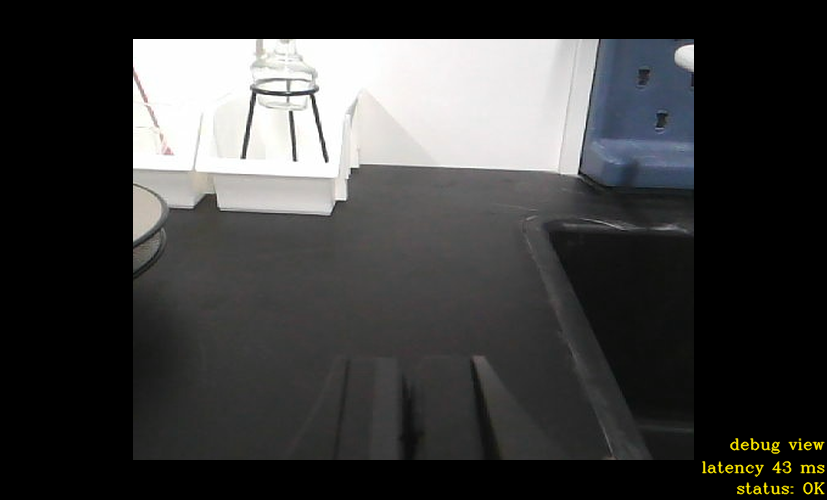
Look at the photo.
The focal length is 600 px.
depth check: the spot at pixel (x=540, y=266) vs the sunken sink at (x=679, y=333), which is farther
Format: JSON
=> {"answer": "sunken sink at (x=679, y=333)"}
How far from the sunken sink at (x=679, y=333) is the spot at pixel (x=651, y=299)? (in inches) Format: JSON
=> {"answer_in": 2.3}
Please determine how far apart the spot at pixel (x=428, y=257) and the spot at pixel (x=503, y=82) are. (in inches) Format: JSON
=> {"answer_in": 13.8}
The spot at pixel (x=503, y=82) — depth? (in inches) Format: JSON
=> {"answer_in": 32.4}
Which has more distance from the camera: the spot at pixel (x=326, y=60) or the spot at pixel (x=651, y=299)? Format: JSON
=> {"answer": "spot at pixel (x=326, y=60)"}
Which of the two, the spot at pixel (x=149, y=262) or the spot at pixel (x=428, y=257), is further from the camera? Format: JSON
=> {"answer": "spot at pixel (x=428, y=257)"}
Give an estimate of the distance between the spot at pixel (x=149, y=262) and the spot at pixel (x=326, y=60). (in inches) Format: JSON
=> {"answer_in": 18.2}
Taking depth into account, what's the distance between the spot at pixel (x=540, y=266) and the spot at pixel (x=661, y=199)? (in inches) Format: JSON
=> {"answer_in": 10.7}
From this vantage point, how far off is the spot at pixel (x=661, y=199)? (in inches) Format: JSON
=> {"answer_in": 29.9}
